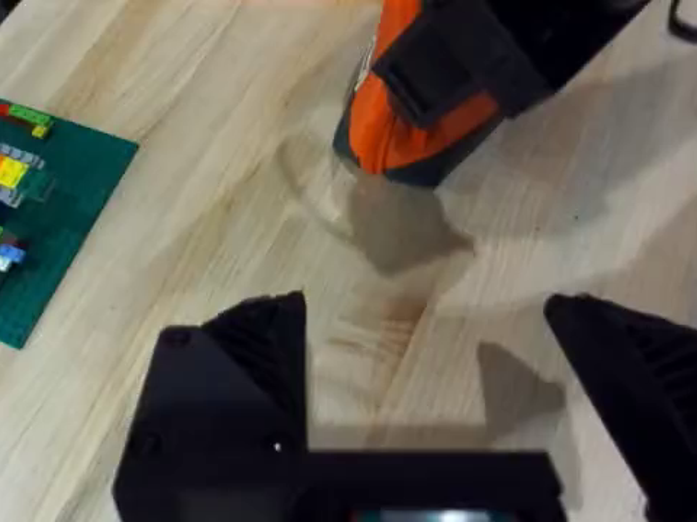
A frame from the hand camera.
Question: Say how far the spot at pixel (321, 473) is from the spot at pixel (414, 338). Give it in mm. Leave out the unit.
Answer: 207

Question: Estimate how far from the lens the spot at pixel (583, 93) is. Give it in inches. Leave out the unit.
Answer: 15.1

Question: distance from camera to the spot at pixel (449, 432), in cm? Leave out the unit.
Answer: 30.3

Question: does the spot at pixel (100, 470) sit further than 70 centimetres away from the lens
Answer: No

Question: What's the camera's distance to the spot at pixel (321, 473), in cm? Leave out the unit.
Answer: 12.0

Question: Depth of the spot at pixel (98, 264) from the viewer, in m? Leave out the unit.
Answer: 0.342

